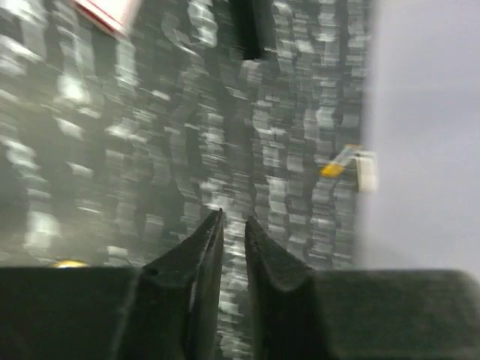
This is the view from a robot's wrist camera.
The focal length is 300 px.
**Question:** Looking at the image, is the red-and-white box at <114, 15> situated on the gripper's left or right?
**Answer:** left

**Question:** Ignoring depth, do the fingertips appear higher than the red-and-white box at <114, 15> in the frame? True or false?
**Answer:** false

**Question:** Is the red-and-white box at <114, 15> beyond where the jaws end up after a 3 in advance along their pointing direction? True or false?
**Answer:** true

